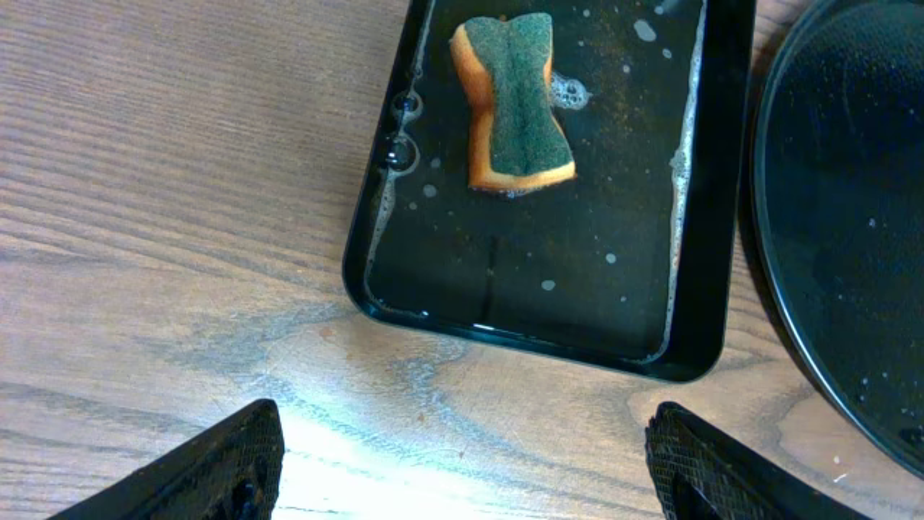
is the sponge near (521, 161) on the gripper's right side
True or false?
True.
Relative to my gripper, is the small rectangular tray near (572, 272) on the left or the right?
right
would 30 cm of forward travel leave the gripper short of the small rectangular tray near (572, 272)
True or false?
False.
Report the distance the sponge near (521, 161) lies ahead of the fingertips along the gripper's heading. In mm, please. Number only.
165
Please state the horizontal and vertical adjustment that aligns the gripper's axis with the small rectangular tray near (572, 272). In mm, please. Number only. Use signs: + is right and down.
[59, 47]
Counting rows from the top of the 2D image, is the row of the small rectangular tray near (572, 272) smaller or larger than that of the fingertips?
Smaller.
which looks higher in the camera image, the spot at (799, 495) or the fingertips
The fingertips.
